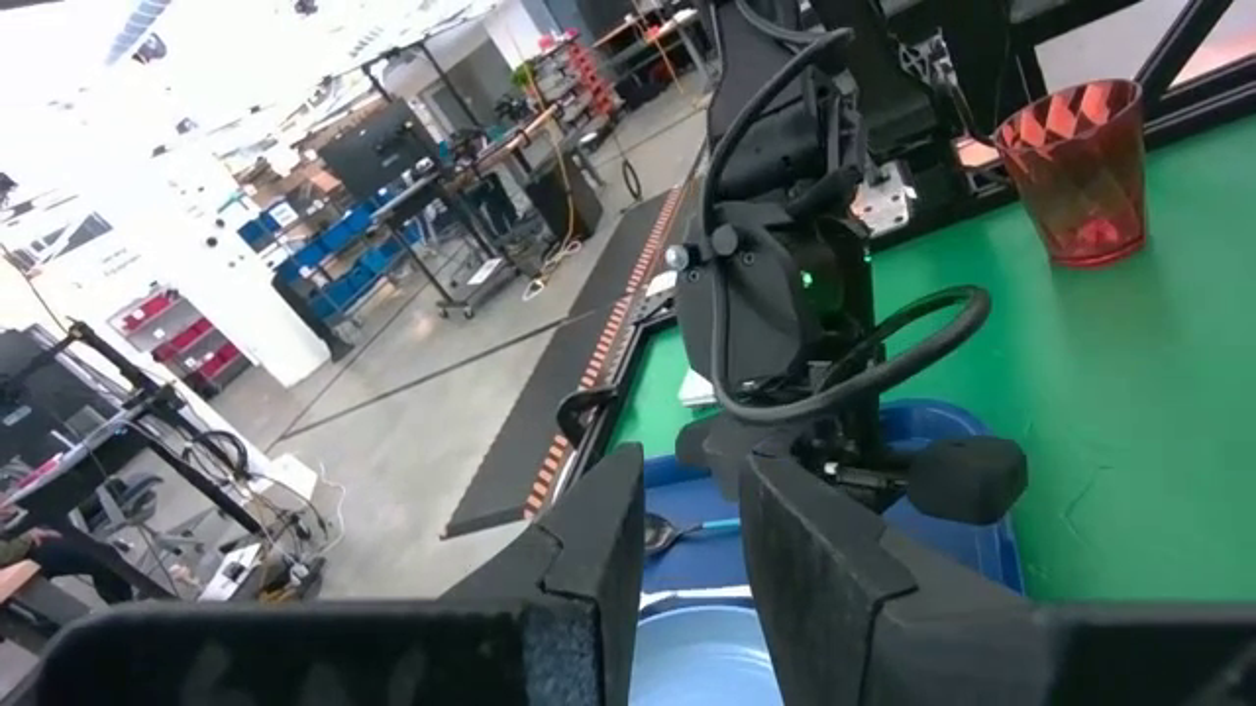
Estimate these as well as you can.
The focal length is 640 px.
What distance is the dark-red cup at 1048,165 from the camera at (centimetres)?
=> Approximately 46 centimetres
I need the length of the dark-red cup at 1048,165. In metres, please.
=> Approximately 0.14 metres
